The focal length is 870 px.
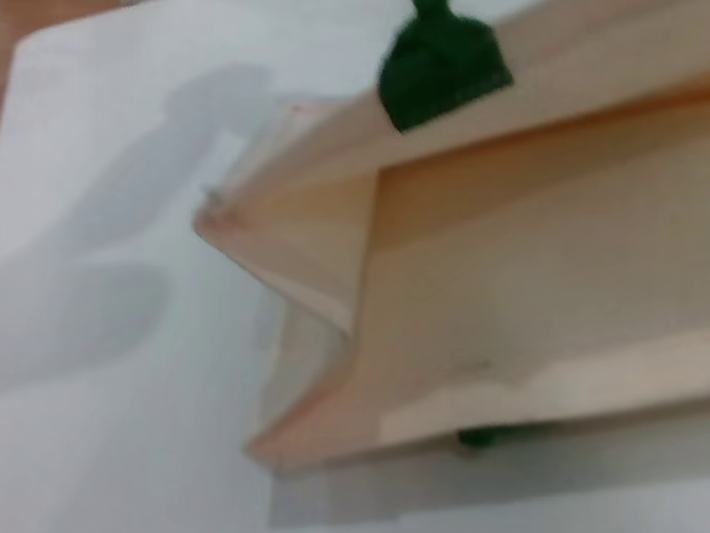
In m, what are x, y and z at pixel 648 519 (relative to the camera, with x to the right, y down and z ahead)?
(0.100, 0.087, 0.301)

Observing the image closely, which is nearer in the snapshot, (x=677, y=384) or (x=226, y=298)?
(x=677, y=384)

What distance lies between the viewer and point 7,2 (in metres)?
3.068

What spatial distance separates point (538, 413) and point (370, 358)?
0.246 ft

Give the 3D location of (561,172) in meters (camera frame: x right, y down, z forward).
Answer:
(0.102, -0.046, 0.438)

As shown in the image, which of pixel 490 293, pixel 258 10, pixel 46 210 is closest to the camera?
pixel 490 293

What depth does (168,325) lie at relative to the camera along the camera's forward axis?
42.4cm

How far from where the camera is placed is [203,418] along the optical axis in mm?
374

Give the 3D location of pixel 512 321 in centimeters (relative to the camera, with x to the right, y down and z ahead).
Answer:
(6.6, 2.3, 36.9)

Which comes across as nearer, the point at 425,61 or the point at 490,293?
the point at 425,61

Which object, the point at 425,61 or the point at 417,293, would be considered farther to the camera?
the point at 417,293

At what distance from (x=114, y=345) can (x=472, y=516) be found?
197 mm

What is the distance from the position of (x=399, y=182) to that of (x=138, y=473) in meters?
0.200

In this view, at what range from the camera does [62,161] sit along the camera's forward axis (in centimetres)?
57.0

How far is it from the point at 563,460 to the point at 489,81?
14.0cm

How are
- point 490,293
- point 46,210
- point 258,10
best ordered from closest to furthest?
point 490,293, point 46,210, point 258,10

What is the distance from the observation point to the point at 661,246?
38.8cm

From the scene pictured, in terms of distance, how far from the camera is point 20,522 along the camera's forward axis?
0.349m

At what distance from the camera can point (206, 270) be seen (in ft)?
1.485

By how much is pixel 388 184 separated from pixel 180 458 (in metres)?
0.185

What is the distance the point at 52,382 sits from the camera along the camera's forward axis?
40.9 centimetres

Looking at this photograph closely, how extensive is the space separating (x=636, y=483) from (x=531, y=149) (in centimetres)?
20.1

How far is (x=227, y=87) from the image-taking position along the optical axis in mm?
606
